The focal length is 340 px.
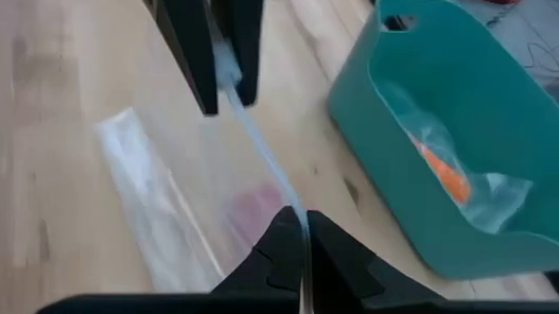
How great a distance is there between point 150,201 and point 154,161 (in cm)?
3.3

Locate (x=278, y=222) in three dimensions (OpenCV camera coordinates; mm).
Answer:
(0, 18, 93)

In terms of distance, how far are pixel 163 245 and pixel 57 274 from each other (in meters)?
0.063

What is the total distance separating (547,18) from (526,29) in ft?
1.012

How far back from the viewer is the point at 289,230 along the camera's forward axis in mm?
86

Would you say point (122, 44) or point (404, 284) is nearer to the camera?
point (404, 284)

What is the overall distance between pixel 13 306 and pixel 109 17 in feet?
0.830

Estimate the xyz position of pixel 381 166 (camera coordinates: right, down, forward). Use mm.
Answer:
(97, 9, 328)

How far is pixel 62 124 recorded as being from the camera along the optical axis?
0.810 ft

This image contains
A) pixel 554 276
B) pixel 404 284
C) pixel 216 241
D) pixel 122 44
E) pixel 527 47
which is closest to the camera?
pixel 404 284

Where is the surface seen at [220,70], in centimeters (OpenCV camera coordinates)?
(-1.7, -2.5, 10.1)

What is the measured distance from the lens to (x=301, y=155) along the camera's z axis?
1.089 feet

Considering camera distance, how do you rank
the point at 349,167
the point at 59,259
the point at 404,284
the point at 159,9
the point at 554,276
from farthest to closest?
the point at 554,276, the point at 349,167, the point at 59,259, the point at 159,9, the point at 404,284

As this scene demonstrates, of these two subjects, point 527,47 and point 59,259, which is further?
point 527,47

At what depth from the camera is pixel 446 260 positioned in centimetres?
30.0

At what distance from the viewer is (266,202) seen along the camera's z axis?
288 millimetres

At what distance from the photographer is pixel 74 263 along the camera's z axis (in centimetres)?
20.5

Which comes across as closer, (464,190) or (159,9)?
(159,9)

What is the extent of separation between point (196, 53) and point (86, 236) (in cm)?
17.6

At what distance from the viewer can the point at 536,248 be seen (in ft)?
0.776

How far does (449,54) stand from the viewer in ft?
1.338

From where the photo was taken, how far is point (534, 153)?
0.374m

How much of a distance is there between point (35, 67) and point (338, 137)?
0.278 m
